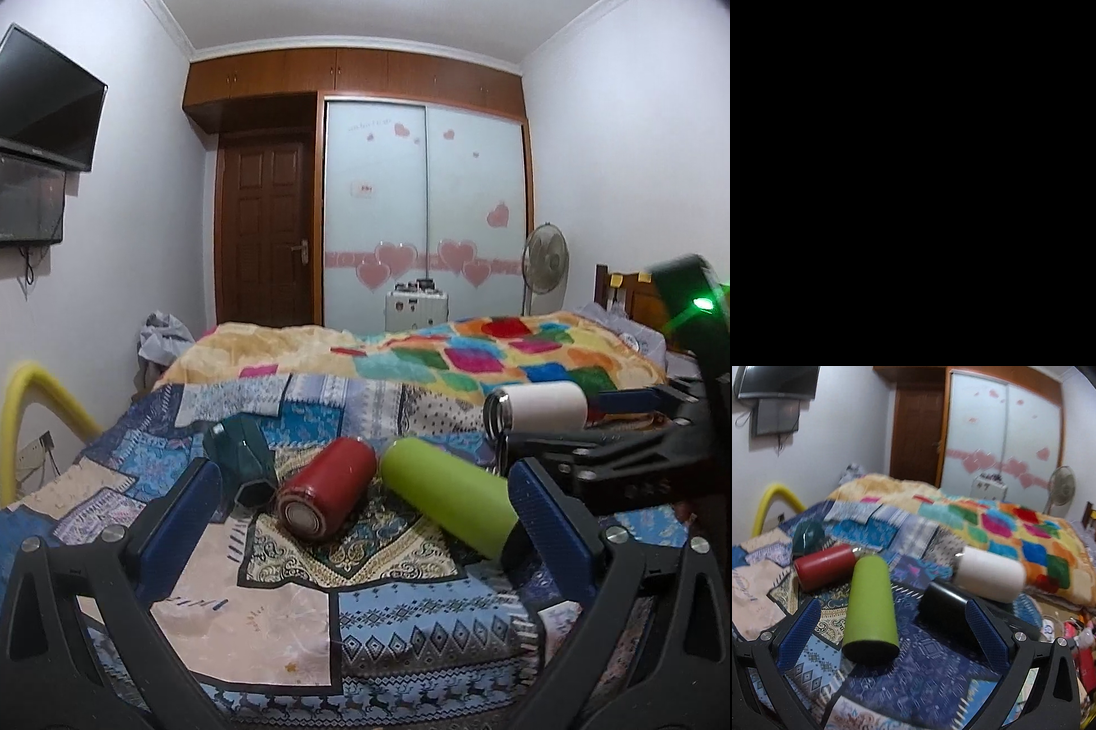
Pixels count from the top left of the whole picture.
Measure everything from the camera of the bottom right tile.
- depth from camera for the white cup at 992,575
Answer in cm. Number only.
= 25.0
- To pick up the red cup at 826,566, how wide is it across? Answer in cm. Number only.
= 6.3
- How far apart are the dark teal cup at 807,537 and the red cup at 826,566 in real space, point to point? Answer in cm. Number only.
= 10.8
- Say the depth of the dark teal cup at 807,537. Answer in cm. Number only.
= 33.6
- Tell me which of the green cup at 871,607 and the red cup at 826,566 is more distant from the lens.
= red cup
